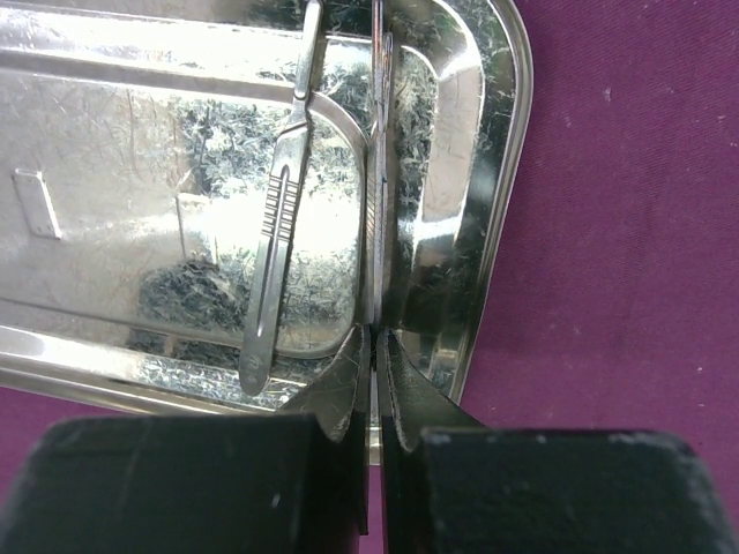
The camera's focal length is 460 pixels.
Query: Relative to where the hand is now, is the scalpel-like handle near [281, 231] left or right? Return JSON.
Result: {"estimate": "left"}
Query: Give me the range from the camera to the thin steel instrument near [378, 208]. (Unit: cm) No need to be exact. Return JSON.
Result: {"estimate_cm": 13}
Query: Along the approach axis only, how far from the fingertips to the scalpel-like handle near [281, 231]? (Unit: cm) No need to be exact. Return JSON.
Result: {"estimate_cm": 2}
